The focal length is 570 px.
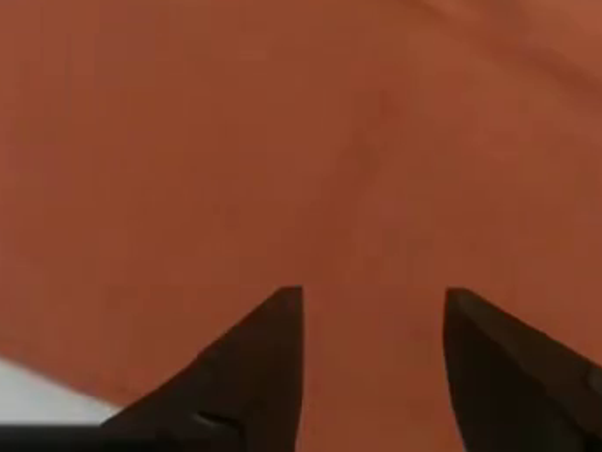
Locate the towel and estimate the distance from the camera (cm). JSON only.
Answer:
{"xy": [428, 86], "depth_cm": 11.7}

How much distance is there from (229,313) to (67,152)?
4.9cm

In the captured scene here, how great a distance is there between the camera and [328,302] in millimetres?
120

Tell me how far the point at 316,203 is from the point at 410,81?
3.2 cm

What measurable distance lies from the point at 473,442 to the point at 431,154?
0.06 metres

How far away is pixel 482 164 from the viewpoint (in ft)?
0.39

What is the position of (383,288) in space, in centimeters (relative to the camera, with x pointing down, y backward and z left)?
(1.3, -12.0, -1.7)

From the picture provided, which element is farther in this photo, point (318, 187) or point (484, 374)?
point (318, 187)

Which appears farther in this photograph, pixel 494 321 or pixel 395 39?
pixel 395 39

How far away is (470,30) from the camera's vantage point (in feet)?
0.38

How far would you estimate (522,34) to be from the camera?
0.378 feet

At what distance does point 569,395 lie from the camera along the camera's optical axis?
0.07 metres

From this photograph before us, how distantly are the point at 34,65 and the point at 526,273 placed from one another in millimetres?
114

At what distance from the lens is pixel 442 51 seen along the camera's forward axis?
0.381 ft

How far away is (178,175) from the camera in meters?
0.12

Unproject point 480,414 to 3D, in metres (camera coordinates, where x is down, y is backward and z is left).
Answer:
(0.029, -0.087, -0.028)

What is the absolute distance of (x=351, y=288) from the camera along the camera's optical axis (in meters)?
0.12
